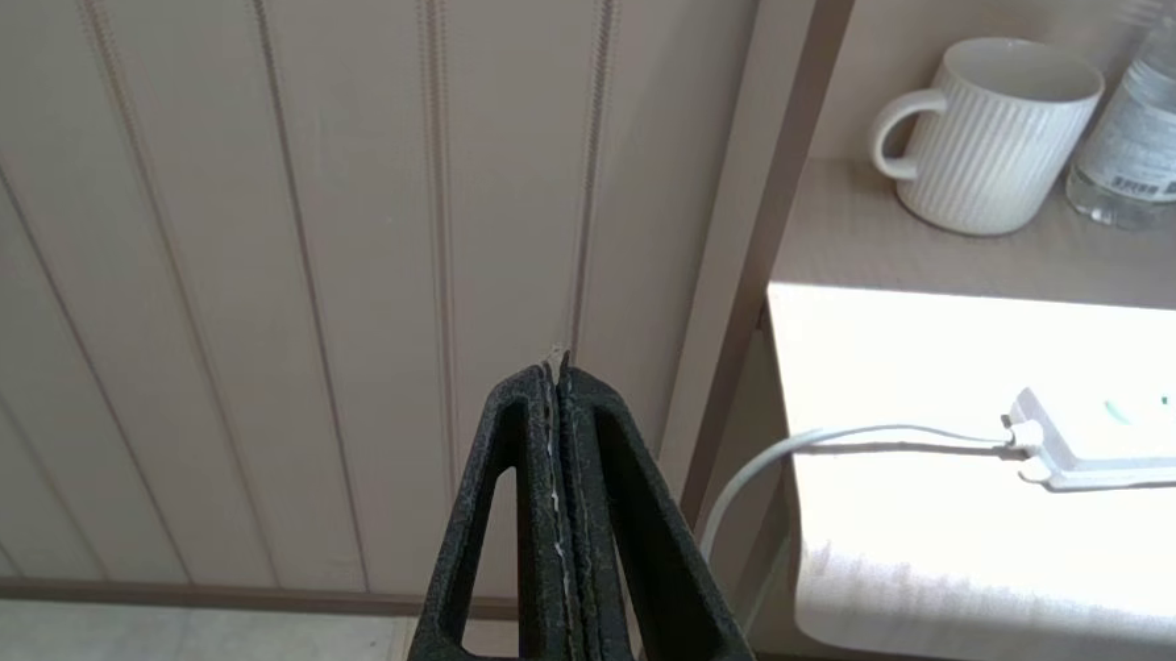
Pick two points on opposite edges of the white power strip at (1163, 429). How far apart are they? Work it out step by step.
Real span ≈ 4.5 cm
Opposite edges: (1162, 393), (1166, 482)
Span in the image = √((1166 - 1162)² + (482 - 393)²) = 89 px
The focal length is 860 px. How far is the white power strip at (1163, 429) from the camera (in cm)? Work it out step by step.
Distance from the camera = focal length · real span / span in the image = 860 · 4.5 / 89 = 43.5 cm
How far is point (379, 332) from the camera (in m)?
0.804
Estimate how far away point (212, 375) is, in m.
0.855
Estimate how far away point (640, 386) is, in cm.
83.2
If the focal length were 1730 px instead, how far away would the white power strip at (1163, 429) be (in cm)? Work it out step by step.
Distance from the camera = focal length · real span / span in the image = 1730 · 4.5 / 89 = 87.5 cm
